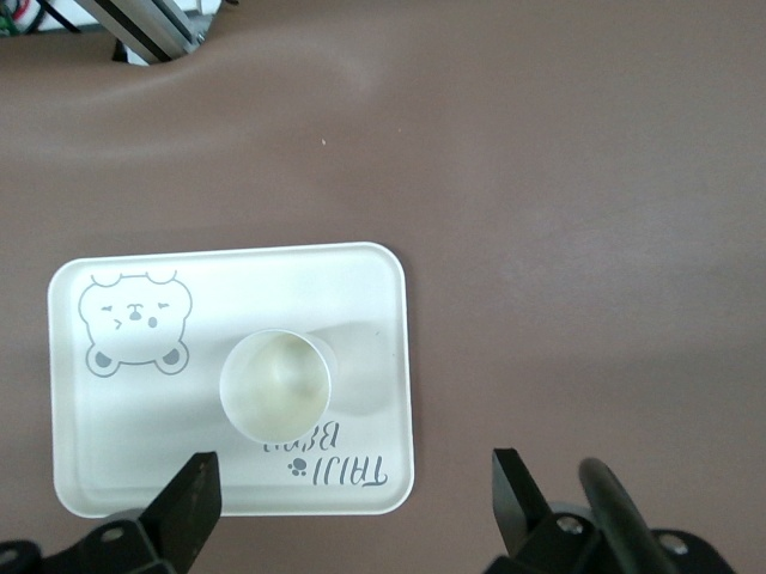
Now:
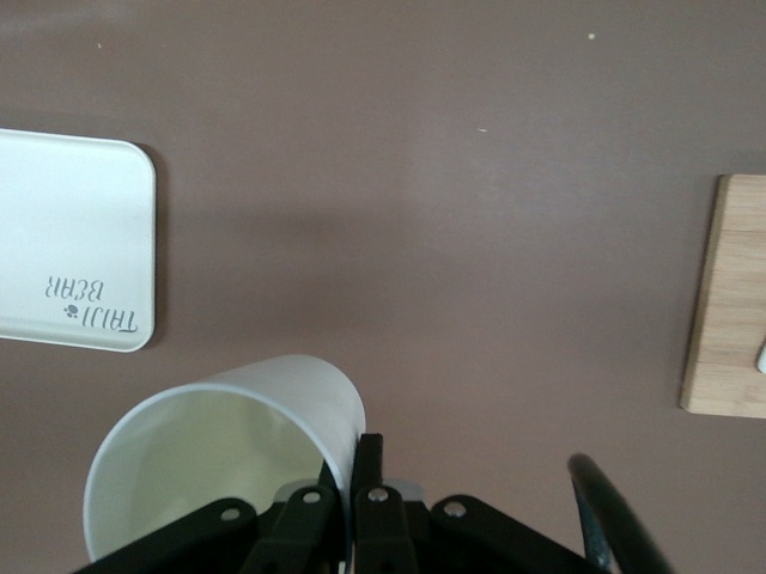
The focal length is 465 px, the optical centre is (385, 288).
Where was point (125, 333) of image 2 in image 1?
[371, 487]
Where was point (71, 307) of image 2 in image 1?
[297, 462]
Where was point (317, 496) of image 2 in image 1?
on the gripper
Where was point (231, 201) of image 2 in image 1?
[499, 295]
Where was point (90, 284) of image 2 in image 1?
[322, 427]
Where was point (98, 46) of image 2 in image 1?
[323, 142]
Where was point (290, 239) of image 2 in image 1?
[579, 332]
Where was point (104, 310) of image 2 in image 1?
[342, 459]
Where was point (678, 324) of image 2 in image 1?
out of view
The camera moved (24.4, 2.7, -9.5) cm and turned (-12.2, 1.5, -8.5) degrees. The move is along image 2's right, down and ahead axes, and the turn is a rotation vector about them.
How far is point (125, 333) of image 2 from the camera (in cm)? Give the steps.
Same point in image 1: (371, 487)
Lens distortion: small
Corrected for the turn = (371, 487) rotated by (12.2, -1.5, 8.5) degrees = (340, 374)
Disparity in x = 340 − 125 = 215 px
Pixels from centre = 340 − 385 = -45 px
Depth = (focal length × move right − pixels from centre × move ahead) / disparity = (465 × 24.4 − (-45) × (-9.5)) / 215 = (11346 − 427.5) / 215 = 10918.5 / 215 = 50.8 cm
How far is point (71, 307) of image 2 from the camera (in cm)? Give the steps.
Same point in image 1: (297, 462)
Lens distortion: small
Corrected for the turn = (297, 462) rotated by (12.2, -1.5, 8.5) degrees = (273, 342)
Disparity in x = 273 − 71 = 202 px
Pixels from centre = 273 − 385 = -112 px
Depth = (focal length × move right − pixels from centre × move ahead) / disparity = (465 × 24.4 − (-112) × (-9.5)) / 202 = (11346 − 1064) / 202 = 10282 / 202 = 50.9 cm
